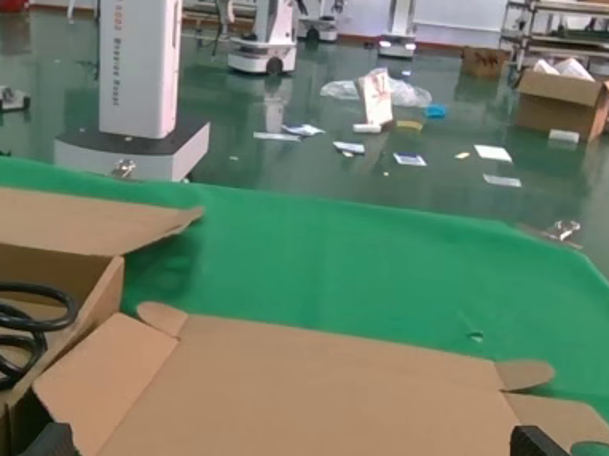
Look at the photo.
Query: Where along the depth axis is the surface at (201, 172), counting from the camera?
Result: approximately 3.111 meters
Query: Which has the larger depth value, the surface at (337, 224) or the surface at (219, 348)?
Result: the surface at (337, 224)
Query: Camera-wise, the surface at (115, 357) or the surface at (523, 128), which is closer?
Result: the surface at (115, 357)
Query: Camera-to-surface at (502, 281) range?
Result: approximately 0.646 meters
